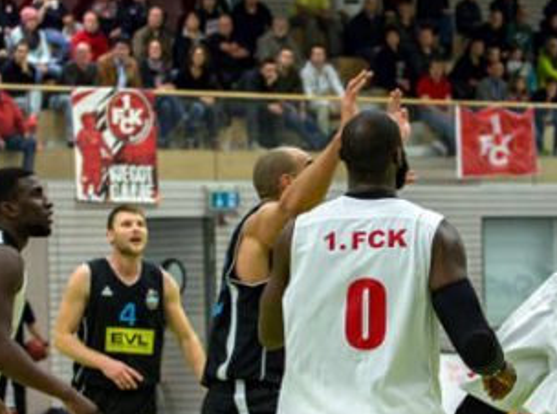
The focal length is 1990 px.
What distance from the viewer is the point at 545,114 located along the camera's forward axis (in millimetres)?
25609

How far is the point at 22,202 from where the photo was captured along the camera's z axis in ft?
25.7

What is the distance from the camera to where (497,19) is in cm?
3093

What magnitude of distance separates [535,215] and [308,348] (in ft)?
66.7

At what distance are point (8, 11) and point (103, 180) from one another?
145 inches

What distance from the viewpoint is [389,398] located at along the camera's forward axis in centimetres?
594

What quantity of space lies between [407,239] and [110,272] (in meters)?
5.02

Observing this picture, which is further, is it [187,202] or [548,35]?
[548,35]

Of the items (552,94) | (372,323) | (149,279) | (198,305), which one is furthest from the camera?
(552,94)

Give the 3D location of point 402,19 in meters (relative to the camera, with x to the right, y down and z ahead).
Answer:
(1.86, -2.82, 30.04)

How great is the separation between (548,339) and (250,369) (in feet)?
4.53

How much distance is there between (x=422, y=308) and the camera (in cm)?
599

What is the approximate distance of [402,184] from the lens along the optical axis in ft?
22.2

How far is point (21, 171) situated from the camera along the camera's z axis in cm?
805

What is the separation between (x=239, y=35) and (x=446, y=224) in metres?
21.6

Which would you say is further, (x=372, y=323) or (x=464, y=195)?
(x=464, y=195)

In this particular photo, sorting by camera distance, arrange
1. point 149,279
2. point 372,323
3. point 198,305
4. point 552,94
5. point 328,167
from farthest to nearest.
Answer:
1. point 552,94
2. point 198,305
3. point 149,279
4. point 328,167
5. point 372,323

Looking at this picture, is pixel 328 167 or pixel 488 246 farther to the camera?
pixel 488 246

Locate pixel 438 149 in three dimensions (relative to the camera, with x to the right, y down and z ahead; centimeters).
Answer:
(200, -72, 2490)

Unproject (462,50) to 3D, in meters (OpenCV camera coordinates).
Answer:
(2.89, -2.46, 31.28)

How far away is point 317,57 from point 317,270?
19902 millimetres

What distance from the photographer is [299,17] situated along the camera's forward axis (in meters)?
29.2

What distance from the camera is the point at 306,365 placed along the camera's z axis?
605cm
